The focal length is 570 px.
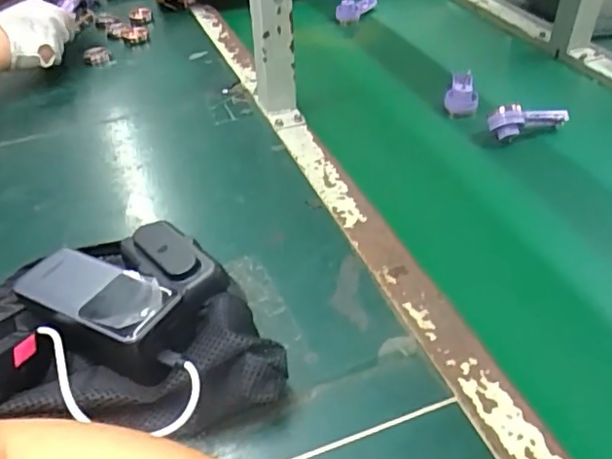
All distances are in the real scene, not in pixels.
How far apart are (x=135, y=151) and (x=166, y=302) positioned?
0.29 metres

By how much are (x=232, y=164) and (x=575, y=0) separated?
53.6 cm

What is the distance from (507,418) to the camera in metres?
0.39

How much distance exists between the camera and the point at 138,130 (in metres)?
0.66

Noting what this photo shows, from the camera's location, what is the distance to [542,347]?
49.4 cm

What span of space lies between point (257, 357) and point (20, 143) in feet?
1.41

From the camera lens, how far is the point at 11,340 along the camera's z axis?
0.38 m

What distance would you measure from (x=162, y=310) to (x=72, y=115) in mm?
411

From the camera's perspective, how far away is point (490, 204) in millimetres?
600

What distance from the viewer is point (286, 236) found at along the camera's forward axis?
0.52 meters

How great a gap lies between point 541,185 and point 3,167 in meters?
0.57

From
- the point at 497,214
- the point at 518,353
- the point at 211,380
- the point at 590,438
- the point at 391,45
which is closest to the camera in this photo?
the point at 211,380

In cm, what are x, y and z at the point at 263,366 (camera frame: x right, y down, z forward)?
(-2.8, 9.0, 37.7)

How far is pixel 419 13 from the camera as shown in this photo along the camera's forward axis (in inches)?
39.95

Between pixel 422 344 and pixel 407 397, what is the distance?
48mm

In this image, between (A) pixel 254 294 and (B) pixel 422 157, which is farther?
(B) pixel 422 157

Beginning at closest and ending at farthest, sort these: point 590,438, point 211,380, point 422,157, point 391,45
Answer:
point 211,380 → point 590,438 → point 422,157 → point 391,45

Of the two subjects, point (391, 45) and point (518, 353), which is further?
point (391, 45)

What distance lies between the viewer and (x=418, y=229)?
610 mm

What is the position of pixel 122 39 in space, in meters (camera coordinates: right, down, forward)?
(-0.275, -0.284, 0.850)

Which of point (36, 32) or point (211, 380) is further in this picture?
point (36, 32)

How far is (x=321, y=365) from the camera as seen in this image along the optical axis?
422mm

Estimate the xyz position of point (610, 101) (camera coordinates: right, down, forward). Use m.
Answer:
(0.398, -0.167, 0.758)
